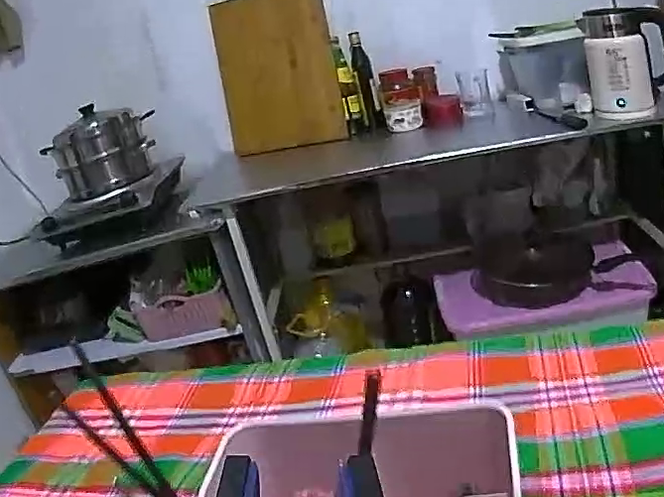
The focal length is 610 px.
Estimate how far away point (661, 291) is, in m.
1.332
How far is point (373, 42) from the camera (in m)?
1.515
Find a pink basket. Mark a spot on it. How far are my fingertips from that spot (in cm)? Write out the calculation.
Where the fingertips would meet: pixel (299, 490), depth ≈ 12.9 cm
Pink basket: pixel (179, 313), depth ≈ 141.1 cm
Ahead = object depth - fingertip depth = 141.1 - 12.9 = 128.2 cm
Right of the fingertips ≈ -27.0 cm
Down from the fingertips ≈ -5.7 cm
Straight-line distance = √(ahead² + right² + down²) = √(128.2² + (-27.0)² + (-5.7)²) = 131.1 cm
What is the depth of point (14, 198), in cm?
168.1
